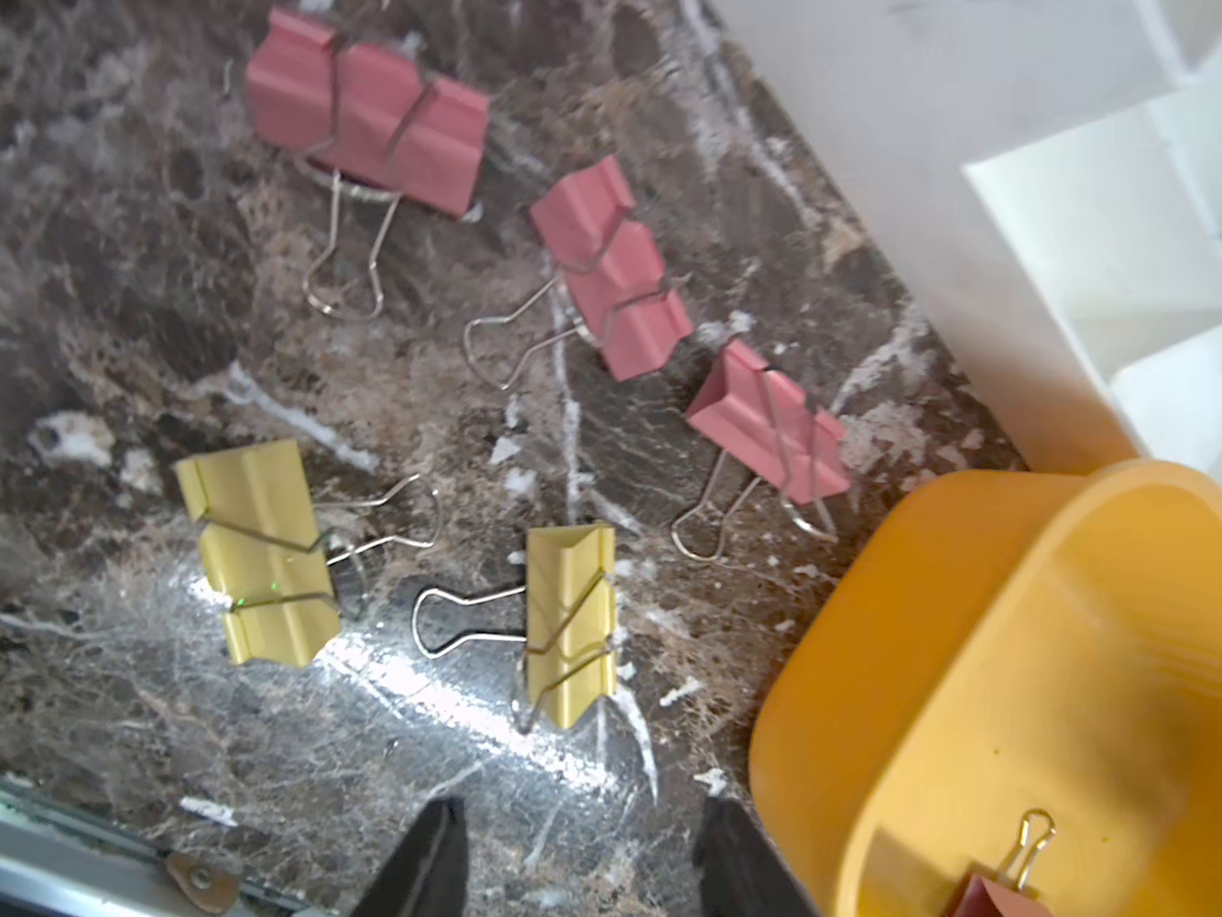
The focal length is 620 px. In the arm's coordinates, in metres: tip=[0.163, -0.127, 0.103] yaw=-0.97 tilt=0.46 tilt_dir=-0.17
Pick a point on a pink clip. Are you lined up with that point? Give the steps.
Pink clip: at (350, 106)
Going straight down, the gripper lands at: (478, 620)
Error right in the picture ~ -0.029 m
Error up in the picture ~ 0.122 m
Picture right, in the arm's axes = (cos(yaw), sin(yaw)) = (cos(-0.97), sin(-0.97)) = (0.565, -0.825)
Picture up, in the arm's axes = (-sin(yaw), cos(yaw)) = (0.825, 0.565)
Move = error right * picture right + error up * picture up = -0.029 * (0.565, -0.825) + 0.122 * (0.825, 0.565) = (0.084, 0.093) m
New position = tip + move = (0.163, -0.127) + (0.084, 0.093) = (0.247, -0.034) m
Distance to move = sqrt(0.084**2 + 0.093**2) = 0.125 m
Lined up (within 0.02 m)? 0.125 >= 0.02, so no
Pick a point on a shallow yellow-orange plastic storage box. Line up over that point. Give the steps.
Shallow yellow-orange plastic storage box: at (1064, 649)
Going straight down, the gripper lands at: (478, 620)
Error right in the picture ~ 0.235 m
Error up in the picture ~ -0.034 m
Picture right, in the arm's axes = (cos(yaw), sin(yaw)) = (cos(-0.97), sin(-0.97)) = (0.565, -0.825)
Picture up, in the arm's axes = (-sin(yaw), cos(yaw)) = (0.825, 0.565)
Move = error right * picture right + error up * picture up = 0.235 * (0.565, -0.825) + (-0.034) * (0.825, 0.565) = (0.105, -0.213) m
New position = tip + move = (0.163, -0.127) + (0.105, -0.213) = (0.268, -0.340) m
Distance to move = sqrt(0.105**2 + (-0.213)**2) = 0.237 m
Lined up before the move (within 0.02 m)? 0.237 >= 0.02, so no
